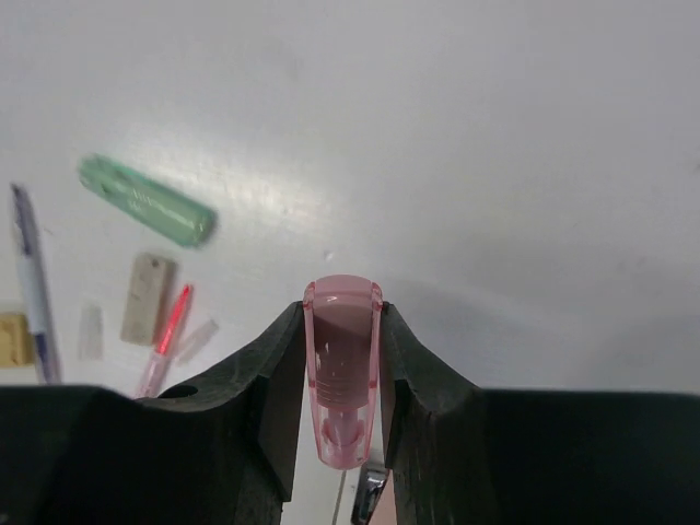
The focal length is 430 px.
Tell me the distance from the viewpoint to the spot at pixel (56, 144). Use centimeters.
The distance from the camera to the spot at pixel (56, 144) is 26.5 cm.

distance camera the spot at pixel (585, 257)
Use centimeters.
Looking through the camera, the spot at pixel (585, 257) is about 26.5 cm away.

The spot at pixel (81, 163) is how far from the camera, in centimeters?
In camera coordinates, the spot at pixel (81, 163) has a depth of 26.5 cm.

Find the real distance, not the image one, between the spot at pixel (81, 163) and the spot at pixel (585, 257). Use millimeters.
Taking depth into account, the spot at pixel (81, 163) and the spot at pixel (585, 257) are 319 mm apart.

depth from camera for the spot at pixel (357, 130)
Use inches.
The z-distance from the camera to the spot at pixel (357, 130) is 10.3 in.

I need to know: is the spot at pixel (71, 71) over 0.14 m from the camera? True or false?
True

